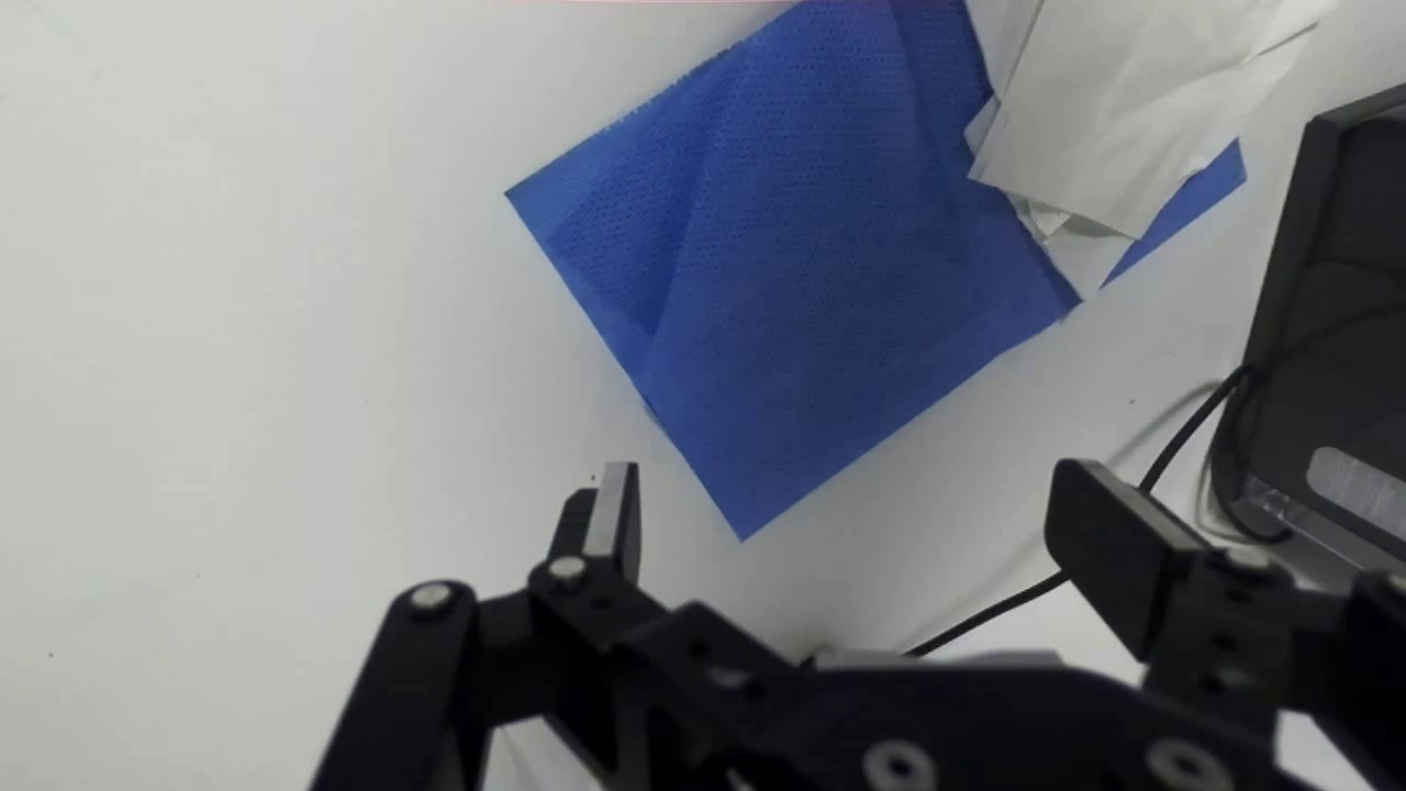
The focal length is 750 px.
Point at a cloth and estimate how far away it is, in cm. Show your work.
Pixel: (803, 276)
Endpoints: (622, 367), (963, 138)
Size in pixels = sqrt((963 - 622)^2 + (367 - 138)^2) = 411 px
Real size ≈ 20.5 cm
Depth = focal length * real size / size in pixels = 750 * 20.5 / 411 = 37.4 cm
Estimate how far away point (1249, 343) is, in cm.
55.3
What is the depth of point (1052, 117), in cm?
37.4
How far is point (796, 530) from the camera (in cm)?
46.9
